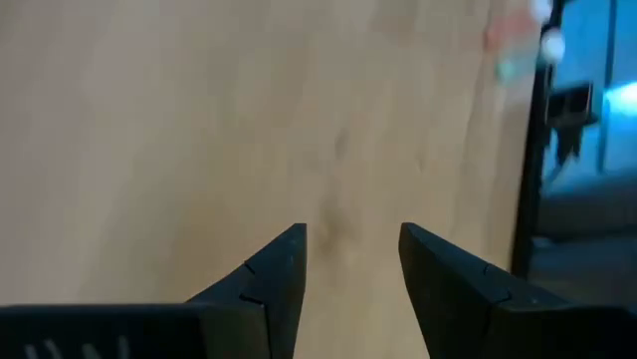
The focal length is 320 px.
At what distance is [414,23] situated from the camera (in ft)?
1.07

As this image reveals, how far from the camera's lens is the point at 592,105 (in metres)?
0.35

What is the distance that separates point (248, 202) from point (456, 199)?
0.721 ft

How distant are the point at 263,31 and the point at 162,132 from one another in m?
0.11

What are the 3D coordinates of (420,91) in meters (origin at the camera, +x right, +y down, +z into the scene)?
(0.101, -0.093, 0.327)

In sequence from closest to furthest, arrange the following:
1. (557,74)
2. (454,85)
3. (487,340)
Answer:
(487,340) → (454,85) → (557,74)

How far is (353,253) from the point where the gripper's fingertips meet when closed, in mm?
177

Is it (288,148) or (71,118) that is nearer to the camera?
(71,118)

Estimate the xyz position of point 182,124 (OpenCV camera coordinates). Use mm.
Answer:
(-98, -42, 228)

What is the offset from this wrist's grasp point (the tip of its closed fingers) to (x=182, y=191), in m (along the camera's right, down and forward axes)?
(-0.107, -0.013, 0.114)

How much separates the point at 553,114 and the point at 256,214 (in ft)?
1.19

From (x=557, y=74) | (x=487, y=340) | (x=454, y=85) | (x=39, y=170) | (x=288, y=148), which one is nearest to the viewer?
(x=487, y=340)

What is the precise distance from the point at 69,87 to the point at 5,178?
0.210 feet

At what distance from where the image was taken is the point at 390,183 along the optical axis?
304 millimetres

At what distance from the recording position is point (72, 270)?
0.19 meters

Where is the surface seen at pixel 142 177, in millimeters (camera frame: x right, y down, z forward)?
(-119, -4, 214)

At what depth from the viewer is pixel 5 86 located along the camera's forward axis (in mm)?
186

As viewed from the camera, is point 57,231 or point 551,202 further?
point 551,202

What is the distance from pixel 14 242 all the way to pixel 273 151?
16.7 cm

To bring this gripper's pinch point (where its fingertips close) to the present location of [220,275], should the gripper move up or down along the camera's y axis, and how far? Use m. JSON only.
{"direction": "down", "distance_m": 0.047}

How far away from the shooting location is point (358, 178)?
28.9 centimetres

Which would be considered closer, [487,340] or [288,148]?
[487,340]

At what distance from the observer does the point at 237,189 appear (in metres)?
0.24

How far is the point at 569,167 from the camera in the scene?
1.242ft

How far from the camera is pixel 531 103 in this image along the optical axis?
403 millimetres

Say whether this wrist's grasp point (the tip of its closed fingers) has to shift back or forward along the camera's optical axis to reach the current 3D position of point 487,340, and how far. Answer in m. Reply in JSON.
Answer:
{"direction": "back", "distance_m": 0.054}

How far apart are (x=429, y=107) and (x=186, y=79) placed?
0.23 m
